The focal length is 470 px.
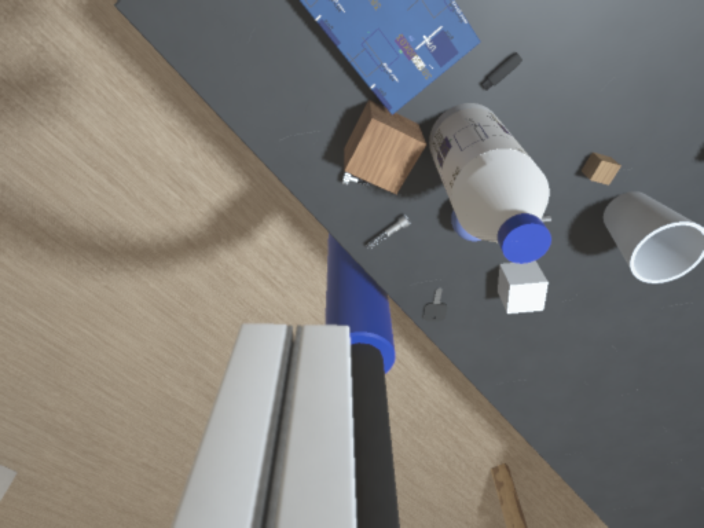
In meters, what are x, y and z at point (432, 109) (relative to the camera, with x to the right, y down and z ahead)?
(0.073, -0.140, 0.426)

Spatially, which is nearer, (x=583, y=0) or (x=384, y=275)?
(x=583, y=0)

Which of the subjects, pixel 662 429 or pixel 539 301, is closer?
pixel 539 301

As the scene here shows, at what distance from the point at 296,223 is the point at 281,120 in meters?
1.042

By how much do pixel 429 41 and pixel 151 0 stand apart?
0.221 metres

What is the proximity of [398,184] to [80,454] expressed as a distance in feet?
7.734

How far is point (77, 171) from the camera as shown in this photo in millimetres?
1350

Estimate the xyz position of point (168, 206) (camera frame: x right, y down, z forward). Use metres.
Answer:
(-0.555, -0.173, 1.423)

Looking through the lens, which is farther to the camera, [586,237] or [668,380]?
[668,380]

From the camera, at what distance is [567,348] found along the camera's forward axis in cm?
60.9

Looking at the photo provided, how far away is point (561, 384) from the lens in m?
0.650

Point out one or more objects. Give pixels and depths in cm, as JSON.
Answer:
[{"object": "bolt", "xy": [354, 179], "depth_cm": 45.4}, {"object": "cube", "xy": [382, 147], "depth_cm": 39.3}, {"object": "bottle", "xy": [491, 182], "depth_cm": 31.7}, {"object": "plug", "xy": [502, 70], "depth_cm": 40.1}, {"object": "block", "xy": [601, 168], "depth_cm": 44.1}, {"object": "cup", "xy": [663, 248], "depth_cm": 46.5}]

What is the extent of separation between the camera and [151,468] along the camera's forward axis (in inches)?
87.71

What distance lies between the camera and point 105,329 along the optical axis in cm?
170.8

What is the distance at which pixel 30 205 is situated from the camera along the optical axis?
1.411m

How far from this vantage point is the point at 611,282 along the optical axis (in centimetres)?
54.7

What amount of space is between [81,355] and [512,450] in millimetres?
1897

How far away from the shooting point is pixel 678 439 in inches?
28.78
